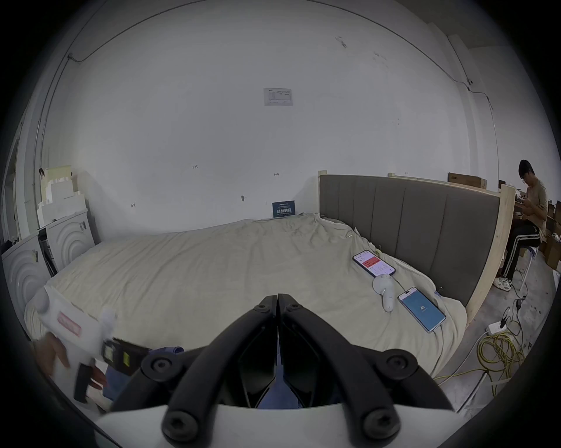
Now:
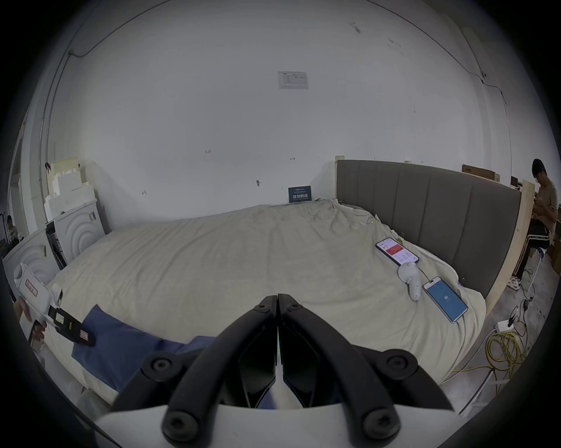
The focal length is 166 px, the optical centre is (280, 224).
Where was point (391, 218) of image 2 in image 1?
[369, 230]
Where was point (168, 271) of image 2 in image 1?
[153, 282]
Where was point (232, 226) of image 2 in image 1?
[216, 240]
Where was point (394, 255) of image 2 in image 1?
[370, 268]
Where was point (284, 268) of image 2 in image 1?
[261, 281]
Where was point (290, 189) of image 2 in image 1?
[274, 204]
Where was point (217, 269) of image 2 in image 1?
[199, 281]
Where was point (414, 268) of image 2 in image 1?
[389, 279]
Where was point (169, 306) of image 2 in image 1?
[153, 315]
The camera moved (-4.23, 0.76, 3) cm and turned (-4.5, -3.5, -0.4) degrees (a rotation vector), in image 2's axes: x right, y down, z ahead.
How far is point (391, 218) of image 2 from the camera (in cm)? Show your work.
Same point in image 1: (369, 230)
Lens distortion: too large to triangulate
Depth ≈ 60.3 cm
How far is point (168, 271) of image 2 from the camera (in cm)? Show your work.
Same point in image 1: (153, 282)
Lens distortion: too large to triangulate
Depth ≈ 50.2 cm
